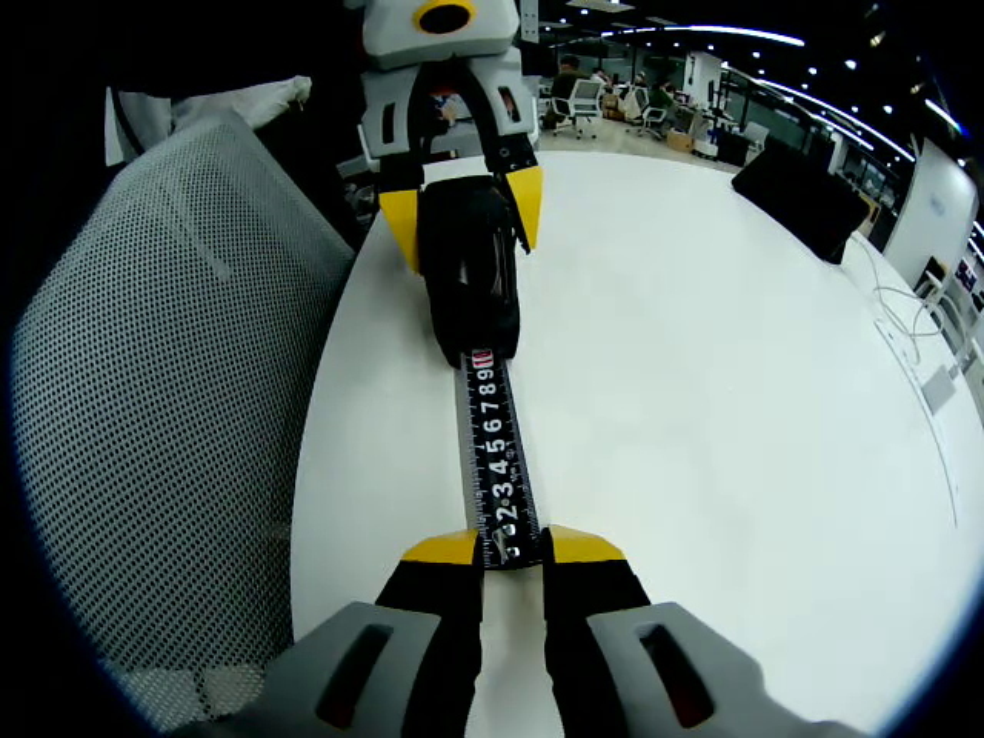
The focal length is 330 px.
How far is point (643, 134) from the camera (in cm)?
348.2
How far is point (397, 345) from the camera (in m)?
0.191
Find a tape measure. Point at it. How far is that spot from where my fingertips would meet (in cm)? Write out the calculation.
Where the fingertips would meet: pixel (513, 526), depth ≈ 12.5 cm
Tape measure: pixel (508, 521), depth ≈ 11.9 cm
Ahead = object depth − fingertip depth = 11.9 − 12.5 = -0.6 cm
Right of the fingertips ≈ -0.2 cm
Down from the fingertips ≈ -0.6 cm
Straight-line distance = √(ahead² + right² + down²) = √((-0.6)² + (-0.2)² + (-0.6)²) = 0.9 cm
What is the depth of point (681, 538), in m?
0.116
